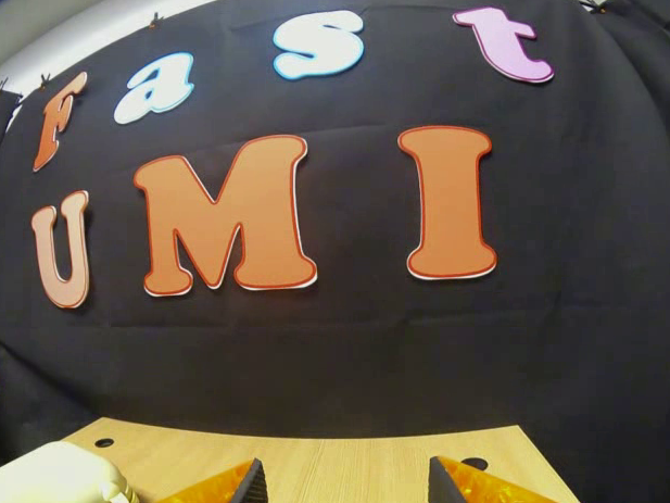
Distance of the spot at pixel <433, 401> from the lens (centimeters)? Around 59.0 centimeters.
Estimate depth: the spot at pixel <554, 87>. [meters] About 0.533 meters.
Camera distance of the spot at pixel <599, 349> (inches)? Close to 20.8 inches.
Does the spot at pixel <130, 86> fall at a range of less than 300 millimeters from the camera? no
